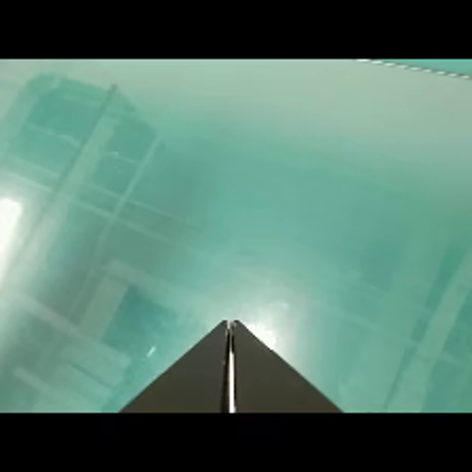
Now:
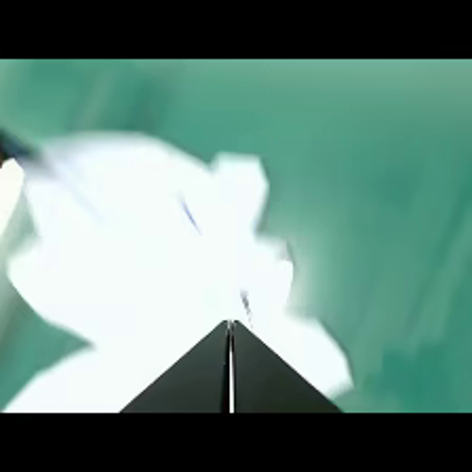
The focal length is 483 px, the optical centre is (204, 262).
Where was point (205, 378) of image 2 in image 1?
on the gripper
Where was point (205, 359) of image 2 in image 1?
on the gripper
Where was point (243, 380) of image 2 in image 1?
on the gripper
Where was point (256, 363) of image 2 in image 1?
on the gripper
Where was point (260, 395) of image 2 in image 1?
on the gripper
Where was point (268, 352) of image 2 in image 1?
on the gripper
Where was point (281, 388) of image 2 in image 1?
on the gripper
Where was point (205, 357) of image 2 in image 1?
on the gripper
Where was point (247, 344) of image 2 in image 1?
on the gripper
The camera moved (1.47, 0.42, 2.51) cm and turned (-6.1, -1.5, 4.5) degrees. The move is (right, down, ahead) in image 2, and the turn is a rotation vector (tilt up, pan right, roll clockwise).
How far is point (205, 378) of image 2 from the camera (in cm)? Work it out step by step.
Same point in image 1: it moves with the camera, so can't triangulate
Depth by eye ~ 12.1 cm
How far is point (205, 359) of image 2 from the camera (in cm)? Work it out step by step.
Same point in image 1: it moves with the camera, so can't triangulate
Depth by eye ~ 13.3 cm
